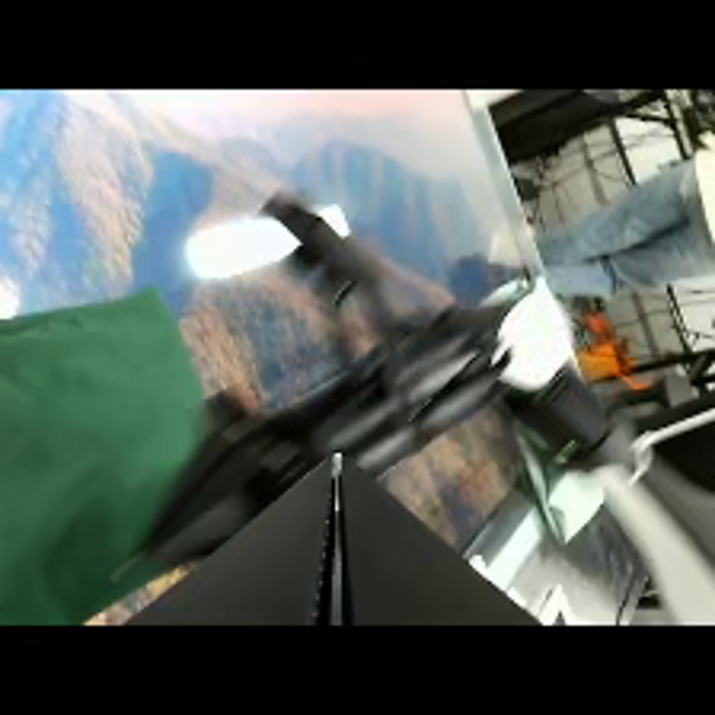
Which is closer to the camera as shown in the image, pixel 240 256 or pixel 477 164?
pixel 240 256

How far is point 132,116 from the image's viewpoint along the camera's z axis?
0.591 metres

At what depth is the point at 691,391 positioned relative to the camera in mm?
1999

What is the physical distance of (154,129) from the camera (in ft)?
1.987

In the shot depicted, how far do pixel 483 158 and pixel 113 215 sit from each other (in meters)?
0.665

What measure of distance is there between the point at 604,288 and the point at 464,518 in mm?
1770

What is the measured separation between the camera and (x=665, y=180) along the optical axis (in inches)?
85.18

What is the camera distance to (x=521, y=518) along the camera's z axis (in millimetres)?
949

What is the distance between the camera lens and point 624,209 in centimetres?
226.7

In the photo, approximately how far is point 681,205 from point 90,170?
1.967m

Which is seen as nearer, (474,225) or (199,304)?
(199,304)

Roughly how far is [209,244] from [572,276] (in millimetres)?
2057

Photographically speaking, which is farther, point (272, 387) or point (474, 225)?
point (474, 225)

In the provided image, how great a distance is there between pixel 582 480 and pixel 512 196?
42.1 centimetres

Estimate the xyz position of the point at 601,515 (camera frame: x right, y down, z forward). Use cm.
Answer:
(40.2, 21.9, 114.8)

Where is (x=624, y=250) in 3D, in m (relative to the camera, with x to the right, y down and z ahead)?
(0.880, -0.360, 2.318)

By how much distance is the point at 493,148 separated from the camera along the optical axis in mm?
1116

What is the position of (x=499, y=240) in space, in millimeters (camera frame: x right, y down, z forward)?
(232, -180, 1072)

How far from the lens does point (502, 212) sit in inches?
42.98

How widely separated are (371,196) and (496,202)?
30.7 cm

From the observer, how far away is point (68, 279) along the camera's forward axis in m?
0.516
